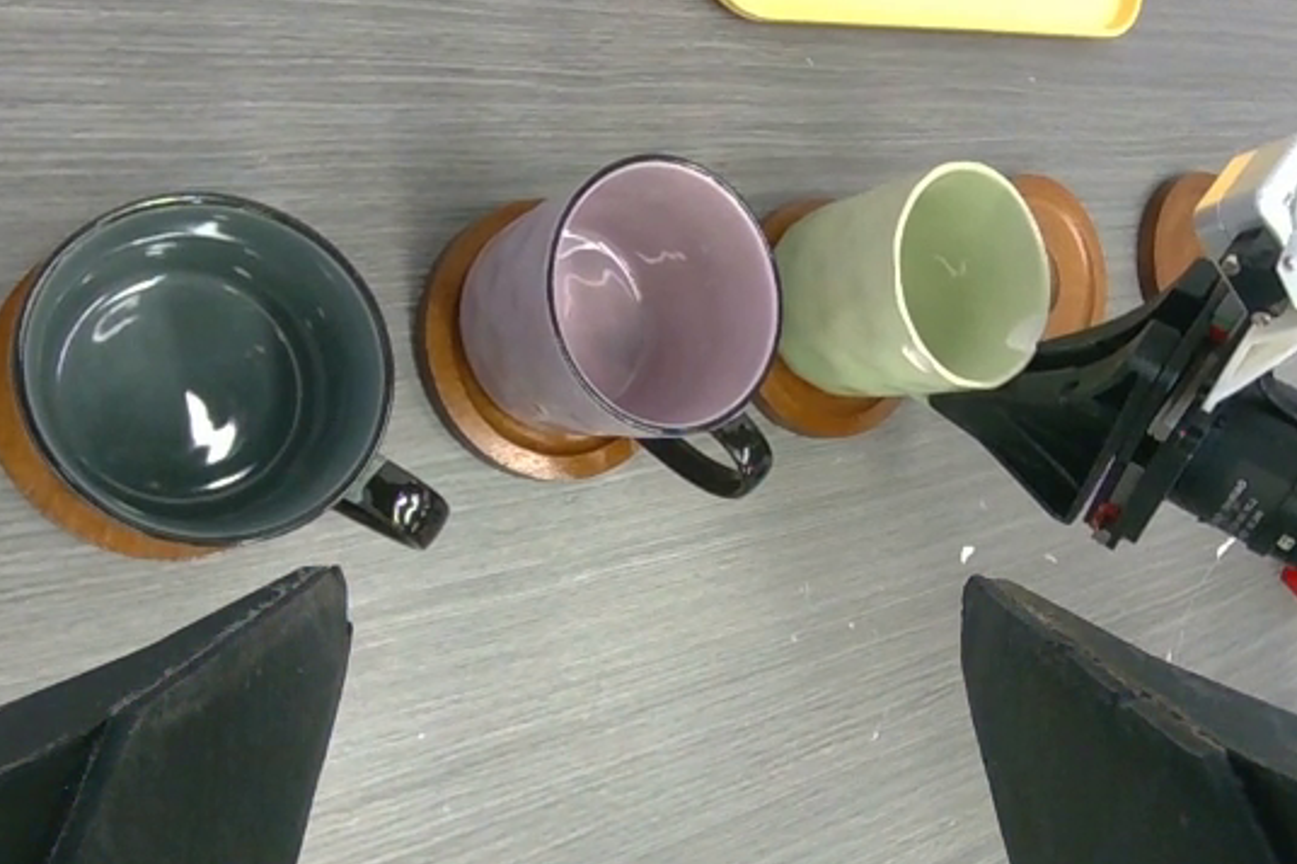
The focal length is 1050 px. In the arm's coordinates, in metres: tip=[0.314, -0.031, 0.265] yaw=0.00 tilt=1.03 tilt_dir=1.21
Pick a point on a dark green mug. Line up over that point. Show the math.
Dark green mug: pixel (204, 366)
Going straight down, the gripper lands at: (293, 551)
Error right in the image ≈ -0.032 m
Error up in the image ≈ 0.060 m
Image right, in the arm's axes = (cos(yaw), sin(yaw)) = (cos(0.00), sin(0.00)) = (1.000, 0.000)
Image up, in the arm's axes = (-sin(yaw), cos(yaw)) = (0.000, 1.000)
Move = error right × image right + error up × image up = -0.032 × (1.000, 0.000) + 0.060 × (0.000, 1.000) = (-0.032, 0.060) m
Target = tip + move = (0.314, -0.031) + (-0.032, 0.060) = (0.282, 0.029) m
Length of the move = √((-0.032)² + 0.060²) = 0.068 m
Lined up before the move (within 0.02 m)? 0.068 ≥ 0.02, so no
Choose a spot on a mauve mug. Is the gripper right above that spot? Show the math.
Mauve mug: pixel (623, 320)
Going straight down, the gripper lands at: (293, 551)
Error right in the image ≈ 0.120 m
Error up in the image ≈ 0.090 m
Image right, in the arm's axes = (cos(yaw), sin(yaw)) = (cos(0.00), sin(0.00)) = (1.000, 0.000)
Image up, in the arm's axes = (-sin(yaw), cos(yaw)) = (0.000, 1.000)
Move = error right × image right + error up × image up = 0.120 × (1.000, 0.000) + 0.090 × (0.000, 1.000) = (0.120, 0.090) m
Target = tip + move = (0.314, -0.031) + (0.120, 0.090) = (0.434, 0.059) m
Length of the move = √(0.120² + 0.090²) = 0.150 m
Lined up (within 0.02 m)? 0.150 ≥ 0.02, so no
